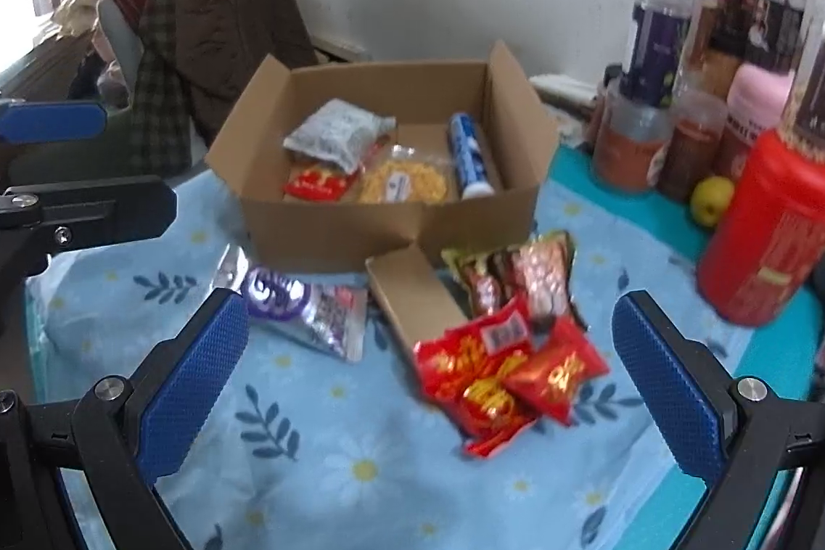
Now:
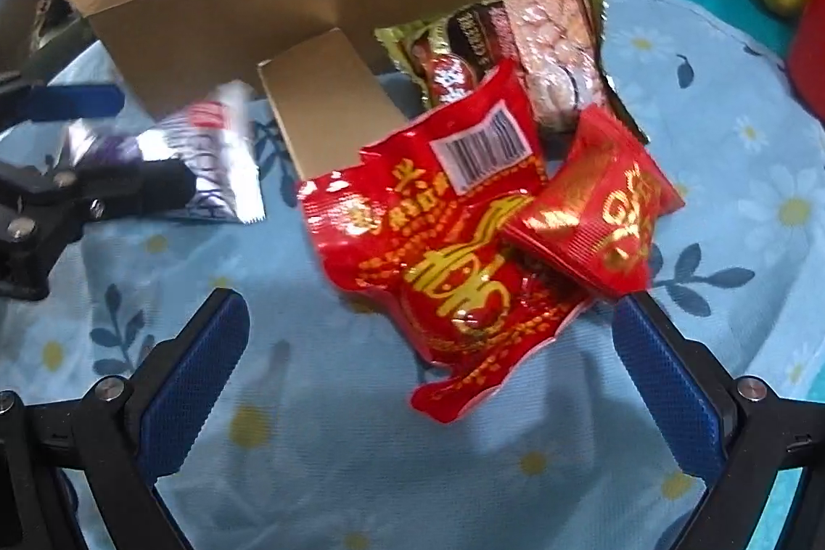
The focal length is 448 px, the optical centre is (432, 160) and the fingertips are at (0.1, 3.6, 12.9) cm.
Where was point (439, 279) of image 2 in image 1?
[481, 393]
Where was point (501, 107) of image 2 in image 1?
[515, 314]
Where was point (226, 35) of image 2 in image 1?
[344, 237]
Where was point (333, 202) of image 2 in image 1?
[431, 354]
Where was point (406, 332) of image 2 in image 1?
[459, 420]
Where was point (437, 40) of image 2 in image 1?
[480, 267]
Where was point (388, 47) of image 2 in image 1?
[448, 262]
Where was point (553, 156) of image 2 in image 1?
[538, 335]
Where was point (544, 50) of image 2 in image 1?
[539, 280]
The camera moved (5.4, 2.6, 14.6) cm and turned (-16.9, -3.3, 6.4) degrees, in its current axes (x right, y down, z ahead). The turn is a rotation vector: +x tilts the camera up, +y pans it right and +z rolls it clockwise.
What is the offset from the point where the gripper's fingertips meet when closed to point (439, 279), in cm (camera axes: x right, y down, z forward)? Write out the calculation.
In image 1: (481, 393)
Lens distortion: too large to triangulate
Estimated depth ≈ 12.6 cm
Right of the camera = (x - centre x) × depth / focal length = (439 - 432) × 12.6 / 448 = 0.2 cm
Down from the camera = (y - centre y) × depth / focal length = (279 - 160) × 12.6 / 448 = 3.3 cm
Offset = (right, down, depth) - fingertips = (0.2, 3.3, 12.6) - (0.1, 3.6, 12.9) = (0.1, -0.3, -0.3) cm
If I closed now, would that point be between the fingertips? yes
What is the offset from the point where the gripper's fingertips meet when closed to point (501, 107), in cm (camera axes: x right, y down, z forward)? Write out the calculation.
In image 1: (515, 314)
Lens distortion: too large to triangulate
Estimated depth ≈ 14.1 cm
Right of the camera = (x - centre x) × depth / focal length = (501 - 432) × 14.1 / 448 = 2.2 cm
Down from the camera = (y - centre y) × depth / focal length = (107 - 160) × 14.1 / 448 = -1.7 cm
Offset = (right, down, depth) - fingertips = (2.2, -1.7, 14.1) - (0.1, 3.6, 12.9) = (2.1, -5.3, 1.2) cm
If I closed now, would that point be between the fingertips? no
